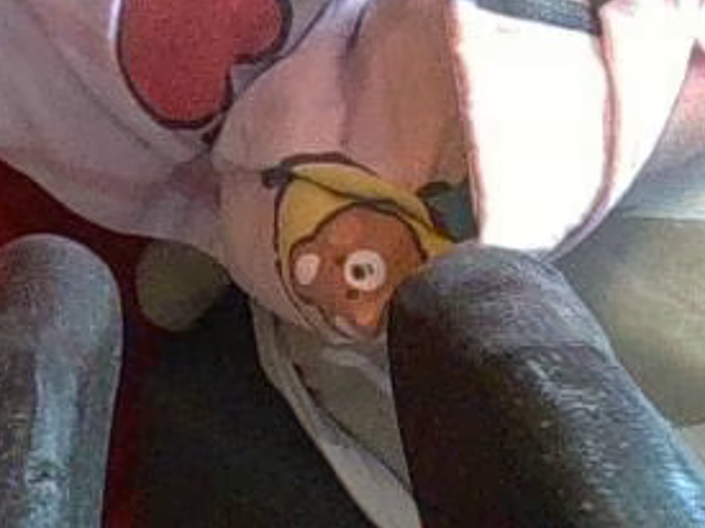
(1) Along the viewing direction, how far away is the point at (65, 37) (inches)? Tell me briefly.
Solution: 12.6 inches from the camera.
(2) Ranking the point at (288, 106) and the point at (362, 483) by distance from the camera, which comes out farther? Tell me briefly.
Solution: The more distant is the point at (362, 483).
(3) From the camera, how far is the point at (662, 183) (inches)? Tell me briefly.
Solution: 13.1 inches from the camera.
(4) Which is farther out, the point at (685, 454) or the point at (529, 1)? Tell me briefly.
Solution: The point at (529, 1), by depth.
